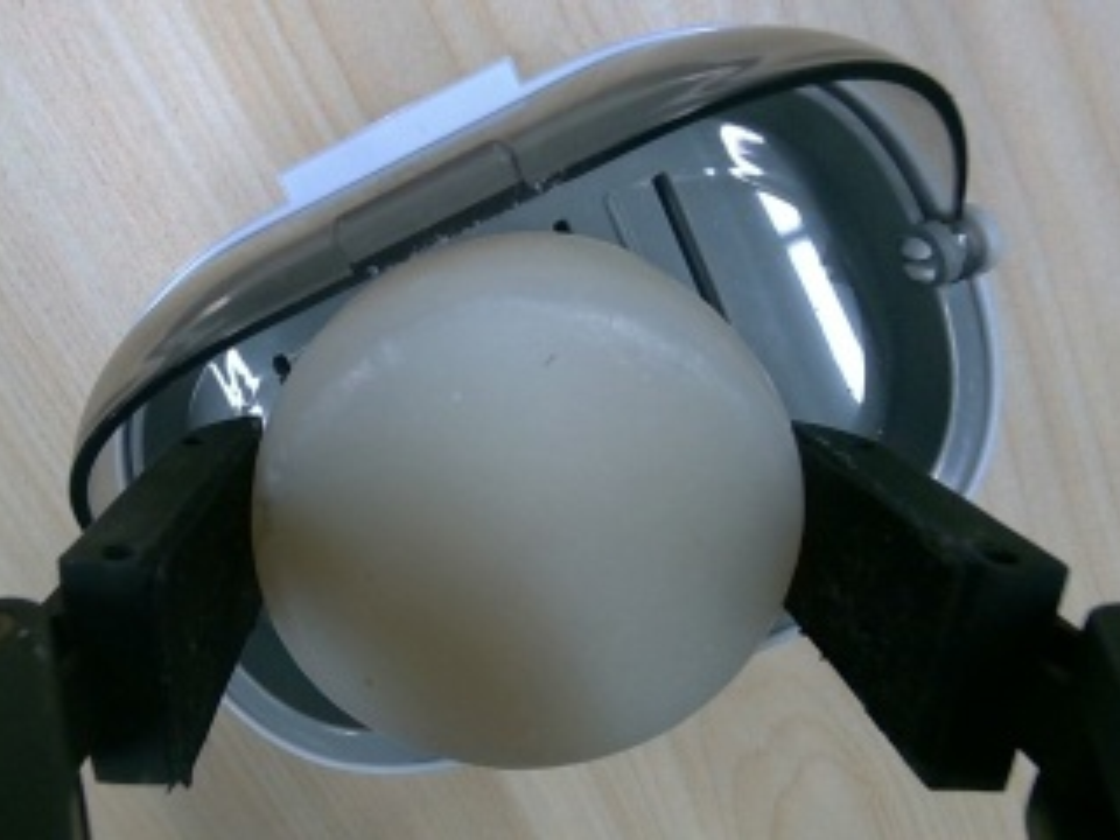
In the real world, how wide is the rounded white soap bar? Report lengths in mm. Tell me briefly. Something like 60 mm.
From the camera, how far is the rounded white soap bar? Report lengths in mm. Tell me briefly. Depth: 77 mm.
